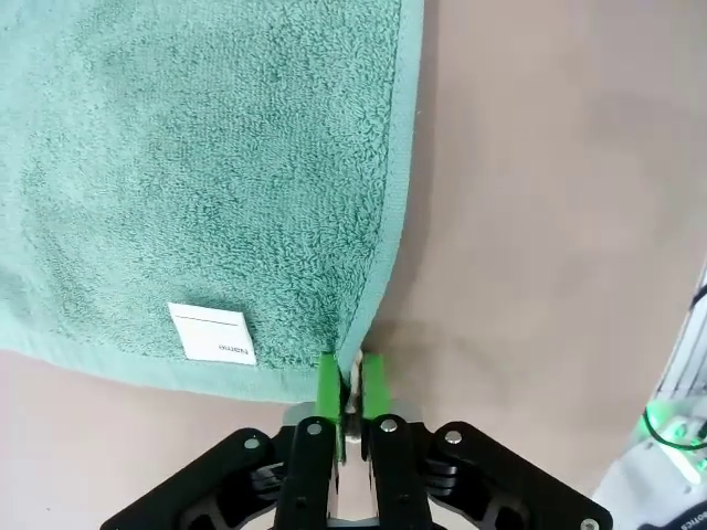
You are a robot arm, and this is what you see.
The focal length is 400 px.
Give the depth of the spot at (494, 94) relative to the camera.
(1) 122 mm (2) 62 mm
1

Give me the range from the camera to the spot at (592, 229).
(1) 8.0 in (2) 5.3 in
2

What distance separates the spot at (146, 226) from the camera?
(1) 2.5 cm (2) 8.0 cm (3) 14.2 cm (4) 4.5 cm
3

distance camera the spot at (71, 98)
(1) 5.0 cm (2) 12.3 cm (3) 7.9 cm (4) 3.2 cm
2

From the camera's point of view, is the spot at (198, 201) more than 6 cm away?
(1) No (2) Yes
2

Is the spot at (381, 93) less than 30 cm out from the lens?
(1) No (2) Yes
2

